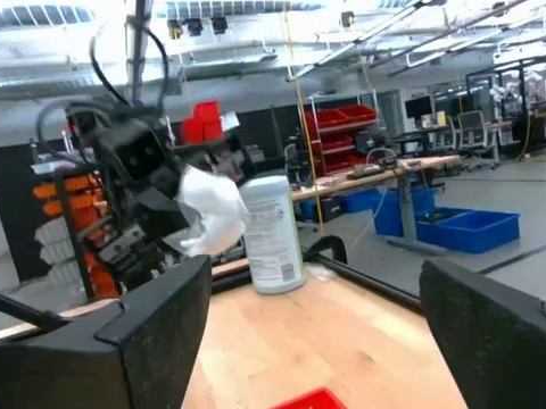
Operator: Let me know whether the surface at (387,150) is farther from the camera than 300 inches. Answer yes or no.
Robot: No.
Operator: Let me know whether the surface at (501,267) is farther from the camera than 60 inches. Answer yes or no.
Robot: Yes.
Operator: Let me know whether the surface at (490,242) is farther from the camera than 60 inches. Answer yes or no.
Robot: Yes.
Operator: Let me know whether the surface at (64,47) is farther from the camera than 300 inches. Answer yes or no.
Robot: No.
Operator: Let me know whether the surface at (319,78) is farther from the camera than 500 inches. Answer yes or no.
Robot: No.
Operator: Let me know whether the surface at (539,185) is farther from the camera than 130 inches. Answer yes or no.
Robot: Yes.
